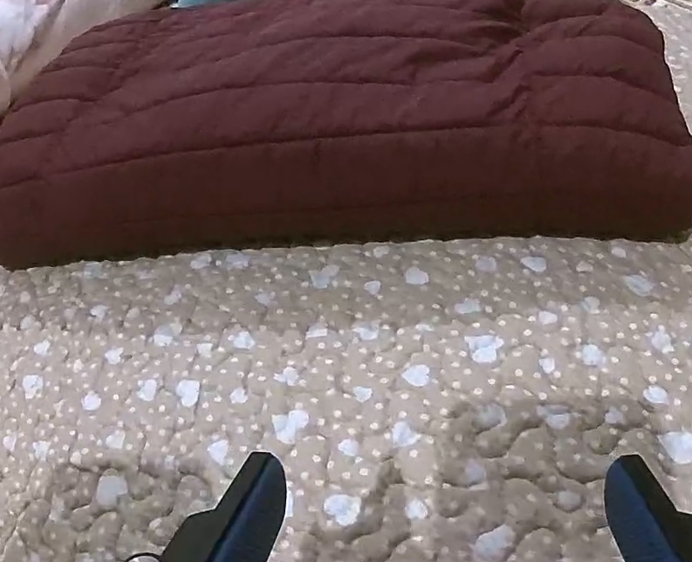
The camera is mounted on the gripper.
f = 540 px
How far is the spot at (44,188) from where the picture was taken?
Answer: About 0.315 m
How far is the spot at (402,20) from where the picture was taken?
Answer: About 0.332 m
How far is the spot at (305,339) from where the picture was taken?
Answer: About 0.275 m
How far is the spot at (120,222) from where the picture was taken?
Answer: About 0.322 m
